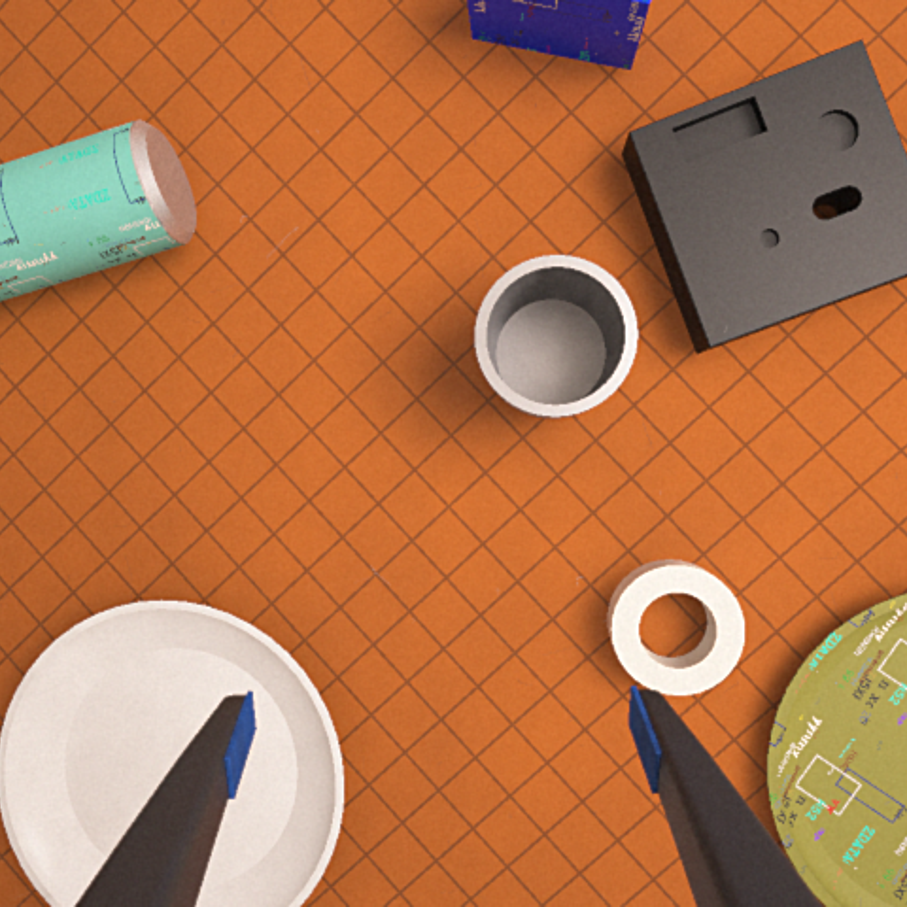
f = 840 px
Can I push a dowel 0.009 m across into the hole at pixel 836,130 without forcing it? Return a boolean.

true

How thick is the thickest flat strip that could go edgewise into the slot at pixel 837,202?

around 0.010 m

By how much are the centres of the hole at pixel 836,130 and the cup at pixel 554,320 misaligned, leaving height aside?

around 0.140 m

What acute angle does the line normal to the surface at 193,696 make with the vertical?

around 0°

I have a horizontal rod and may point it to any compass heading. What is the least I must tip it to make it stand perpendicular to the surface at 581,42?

around 0°

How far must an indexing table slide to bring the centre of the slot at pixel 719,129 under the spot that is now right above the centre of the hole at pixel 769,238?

around 0.048 m

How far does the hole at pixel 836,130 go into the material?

around 0.004 m

